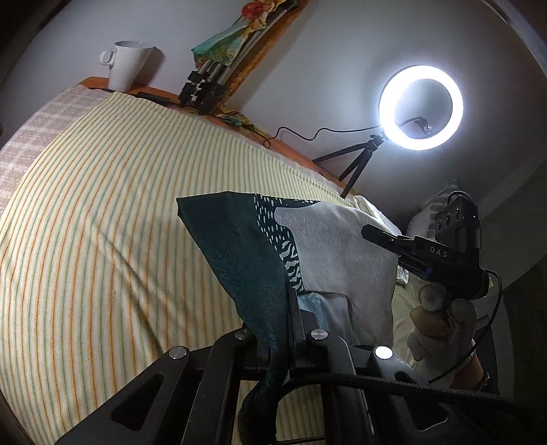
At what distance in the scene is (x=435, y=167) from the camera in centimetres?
62.6

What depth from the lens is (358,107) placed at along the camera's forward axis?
1.394 feet

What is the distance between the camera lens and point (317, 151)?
54.3 cm

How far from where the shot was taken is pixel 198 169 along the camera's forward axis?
261 mm

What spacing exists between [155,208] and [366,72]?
1.653 feet

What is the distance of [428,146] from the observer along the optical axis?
1.429ft

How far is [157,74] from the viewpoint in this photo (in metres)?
0.286

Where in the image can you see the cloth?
(327, 246)

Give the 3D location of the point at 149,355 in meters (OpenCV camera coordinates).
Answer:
(-0.095, 0.089, 0.119)

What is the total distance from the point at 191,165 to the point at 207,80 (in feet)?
0.654

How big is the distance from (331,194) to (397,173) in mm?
370

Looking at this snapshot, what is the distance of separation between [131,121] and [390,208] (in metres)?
0.942

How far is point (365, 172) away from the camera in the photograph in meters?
0.633

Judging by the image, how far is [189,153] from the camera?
26.5cm

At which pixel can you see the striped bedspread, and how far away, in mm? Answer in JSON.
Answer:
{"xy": [103, 221], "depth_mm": 147}

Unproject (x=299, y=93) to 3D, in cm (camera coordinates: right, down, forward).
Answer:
(5.4, -32.2, 39.4)

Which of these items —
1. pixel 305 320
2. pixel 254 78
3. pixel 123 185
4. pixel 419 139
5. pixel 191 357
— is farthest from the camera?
pixel 419 139

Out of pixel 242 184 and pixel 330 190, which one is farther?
pixel 330 190

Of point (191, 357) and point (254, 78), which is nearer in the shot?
point (191, 357)
